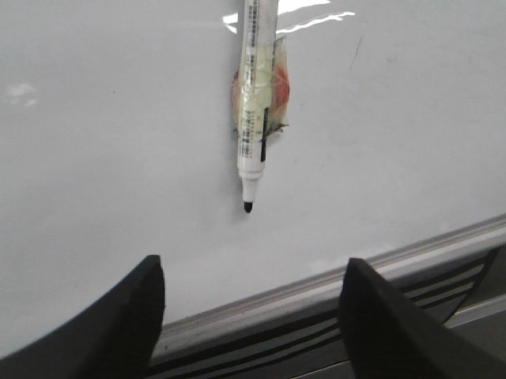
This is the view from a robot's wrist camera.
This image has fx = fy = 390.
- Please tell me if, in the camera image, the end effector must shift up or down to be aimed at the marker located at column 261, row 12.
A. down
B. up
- B. up
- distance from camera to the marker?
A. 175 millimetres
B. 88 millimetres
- A. 175 millimetres
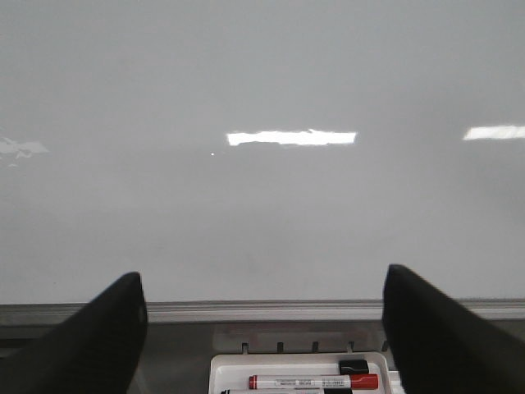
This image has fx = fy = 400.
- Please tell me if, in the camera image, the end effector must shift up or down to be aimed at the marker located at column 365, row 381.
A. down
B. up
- A. down
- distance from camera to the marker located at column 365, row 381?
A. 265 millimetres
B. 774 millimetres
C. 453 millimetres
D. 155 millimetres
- C. 453 millimetres
